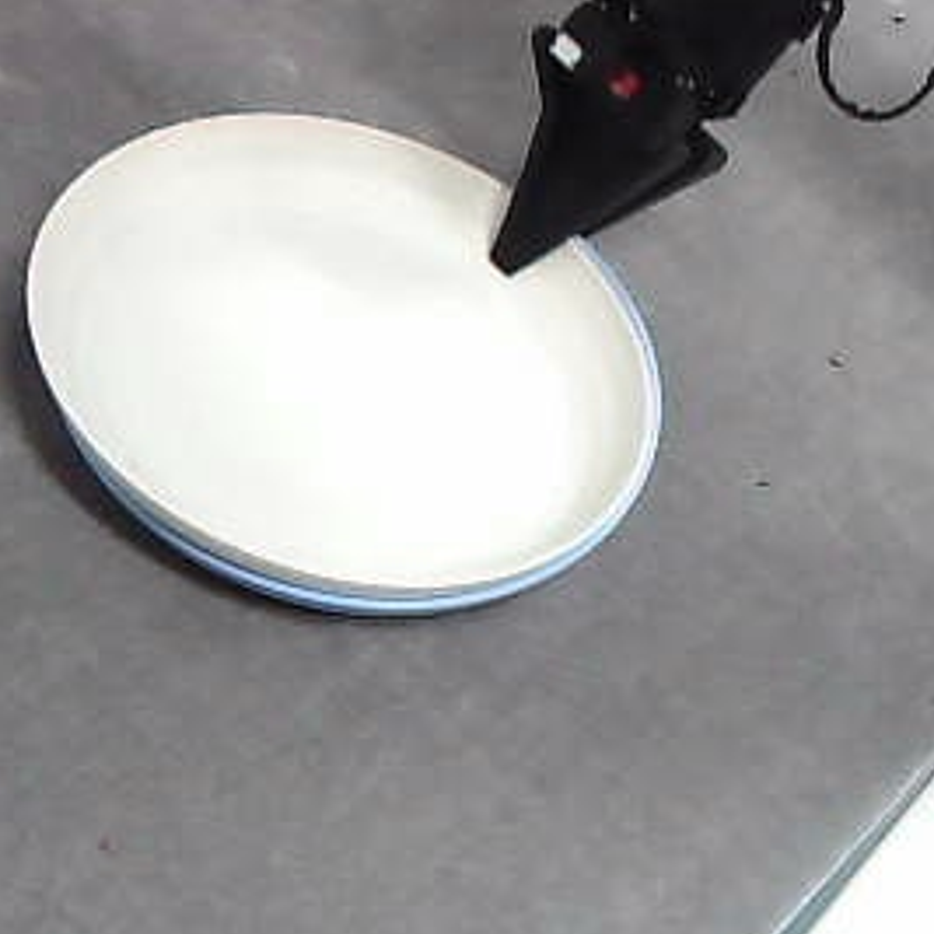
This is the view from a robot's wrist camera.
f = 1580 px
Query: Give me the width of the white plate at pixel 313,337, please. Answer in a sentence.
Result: The white plate at pixel 313,337 has a width of 20.7 centimeters.
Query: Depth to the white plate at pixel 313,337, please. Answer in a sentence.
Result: The z-distance from the camera to the white plate at pixel 313,337 is 54.2 centimeters.
